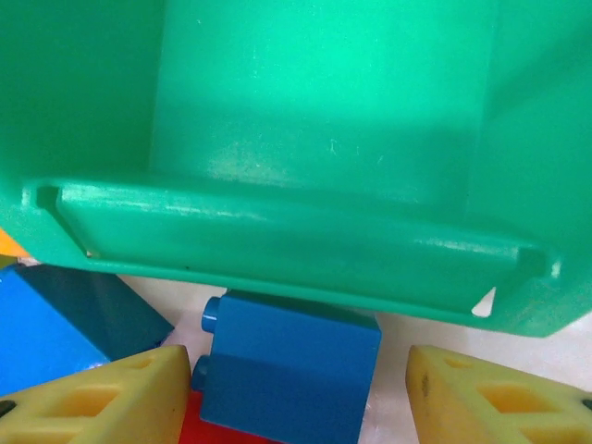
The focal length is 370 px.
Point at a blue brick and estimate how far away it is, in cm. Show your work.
Location: (284, 376)
Edges: (209, 356), (369, 385)
Apparent size = sqrt((369 - 209)**2 + (385 - 356)**2) = 163 px
Physical size ~ 3.8 cm
Depth = focal length * physical size / apparent size = 370 * 3.8 / 163 = 8.6 cm
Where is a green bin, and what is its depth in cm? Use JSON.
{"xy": [379, 154], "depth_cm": 10.9}
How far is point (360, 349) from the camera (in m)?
0.084
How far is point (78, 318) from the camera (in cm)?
9.3
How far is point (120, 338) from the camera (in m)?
0.097
